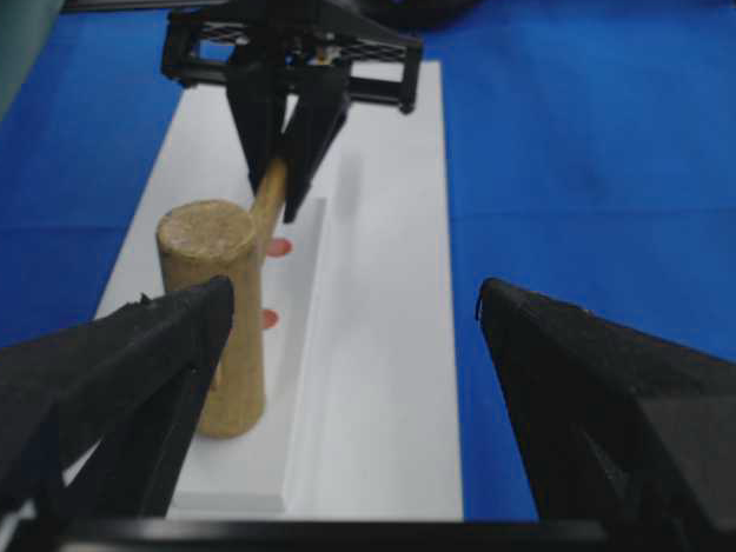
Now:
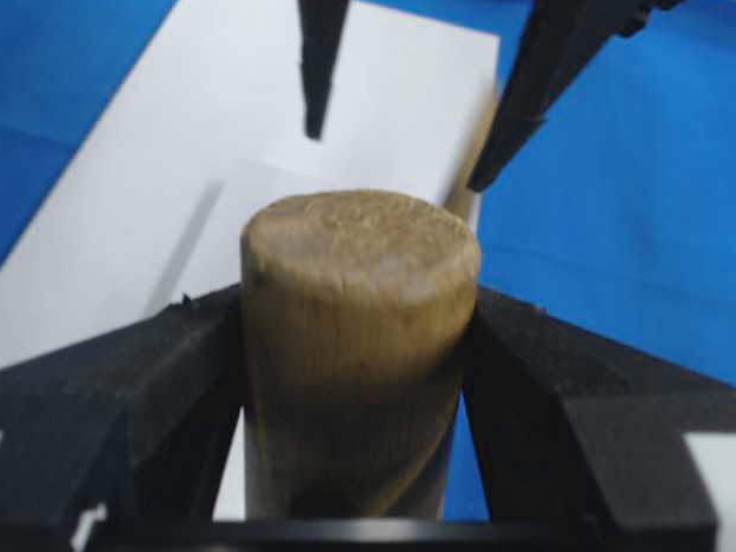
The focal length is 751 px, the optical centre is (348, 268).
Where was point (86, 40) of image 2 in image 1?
[116, 151]
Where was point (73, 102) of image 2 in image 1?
[118, 197]
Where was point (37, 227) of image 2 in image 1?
[112, 288]
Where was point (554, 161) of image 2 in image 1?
[504, 142]
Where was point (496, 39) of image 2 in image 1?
[438, 63]
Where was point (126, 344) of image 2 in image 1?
on the gripper
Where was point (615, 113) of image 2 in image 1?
[549, 93]
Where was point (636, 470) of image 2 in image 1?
on the gripper
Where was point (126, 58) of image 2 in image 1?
[150, 155]
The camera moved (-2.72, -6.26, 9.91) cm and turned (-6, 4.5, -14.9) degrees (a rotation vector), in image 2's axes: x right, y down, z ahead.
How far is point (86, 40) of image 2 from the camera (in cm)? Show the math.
Same point in image 1: (116, 151)
Lens distortion: small
With the camera's turn undone = (116, 151) rotated by (6, -4.5, 14.9) degrees = (94, -2)
Disparity in y = -2 - 40 = -42 px
Pixels from centre = -2 - 268 = -270 px
Depth = (focal length × move down - pixels from centre × move ahead) / disparity = (751 × (-6.26) - (-270) × 9.91) / (-42) = (-4701.26 - (-2675.7)) / (-42) = -2025.56 / (-42) = 48.2 cm
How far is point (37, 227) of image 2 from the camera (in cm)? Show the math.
Same point in image 1: (112, 288)
Lens distortion: small
With the camera's turn undone = (112, 288) rotated by (6, -4.5, 14.9) degrees = (57, 138)
Disparity in y = 138 - 227 = -89 px
Pixels from centre = 138 - 268 = -130 px
Depth = (focal length × move down - pixels from centre × move ahead) / disparity = (751 × (-6.26) - (-130) × 9.91) / (-89) = (-4701.26 - (-1288.3)) / (-89) = -3412.96 / (-89) = 38.3 cm
